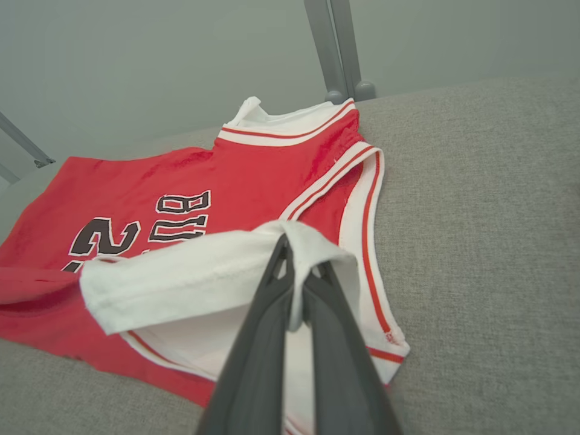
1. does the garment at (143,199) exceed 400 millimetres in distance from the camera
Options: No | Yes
No
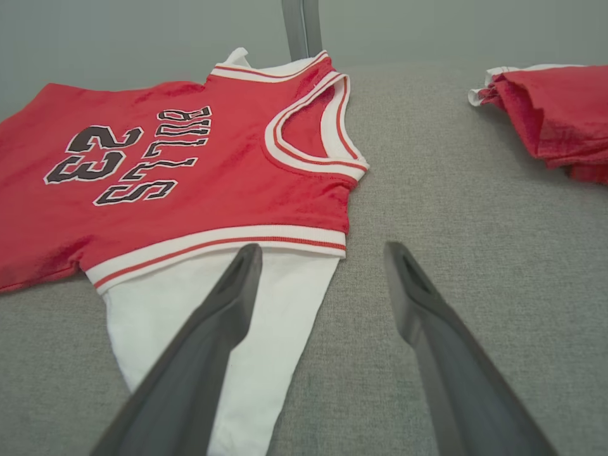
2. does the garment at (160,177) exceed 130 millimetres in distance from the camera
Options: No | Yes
Yes
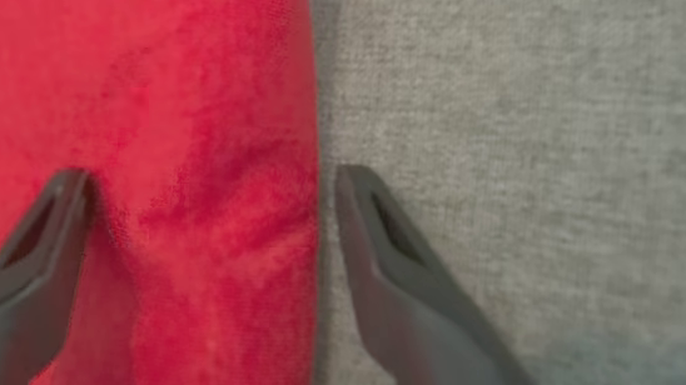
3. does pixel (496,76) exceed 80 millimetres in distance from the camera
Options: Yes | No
Yes
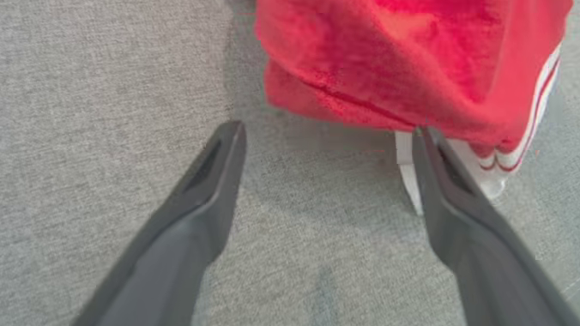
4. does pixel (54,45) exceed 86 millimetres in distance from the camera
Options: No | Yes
Yes
